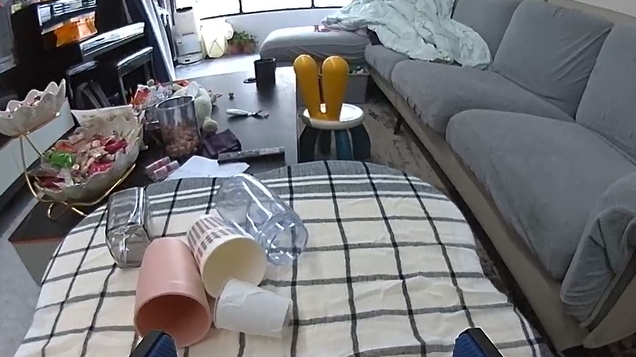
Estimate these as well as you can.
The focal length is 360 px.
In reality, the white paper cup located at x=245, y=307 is 1.7in wide.
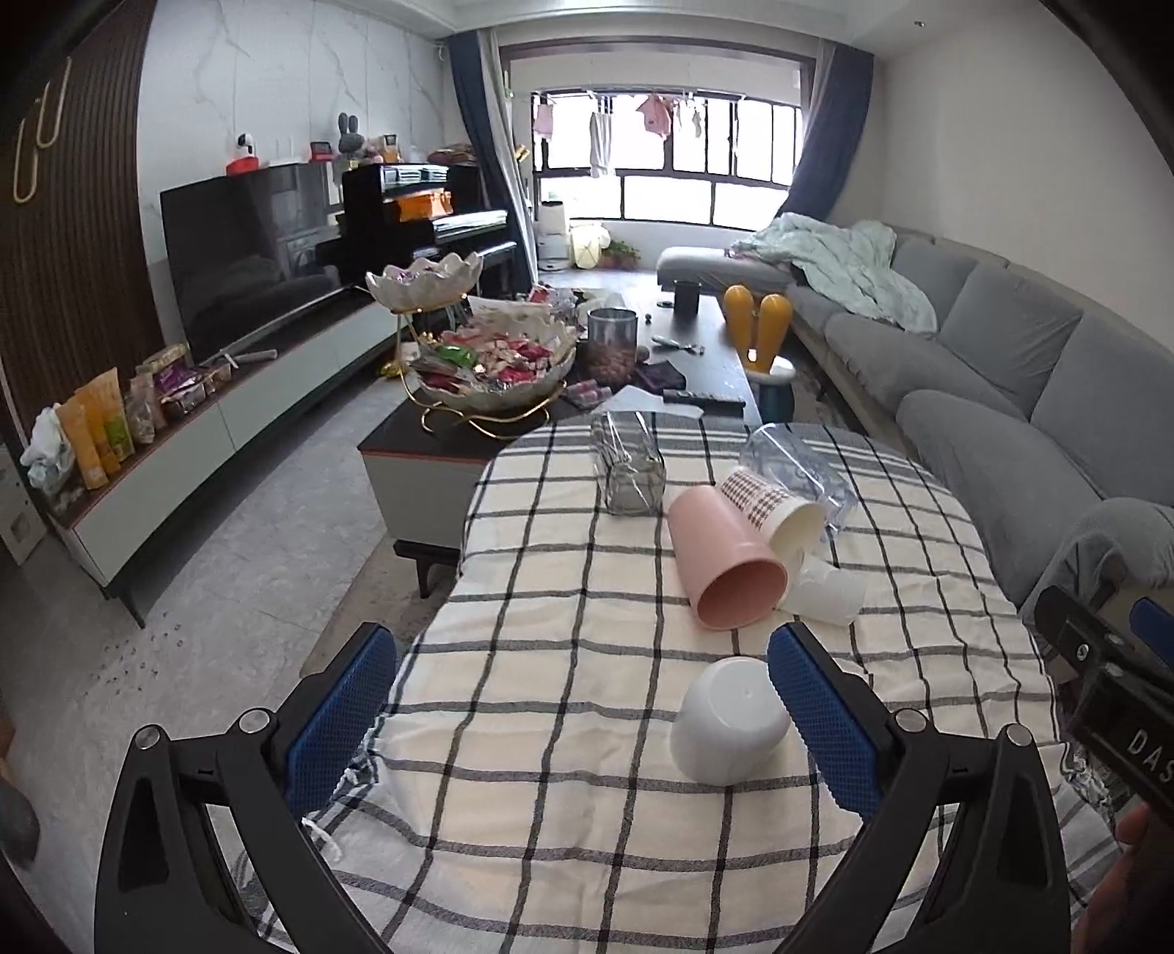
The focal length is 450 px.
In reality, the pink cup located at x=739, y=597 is 2.6in wide.
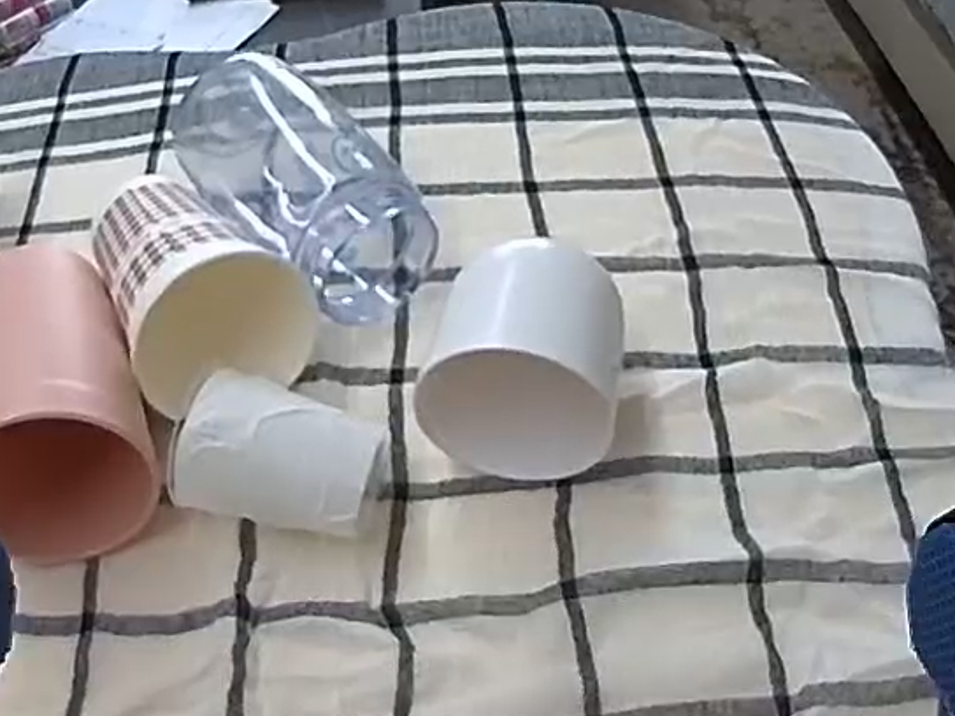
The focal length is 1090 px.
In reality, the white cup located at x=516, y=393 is 2.3in wide.
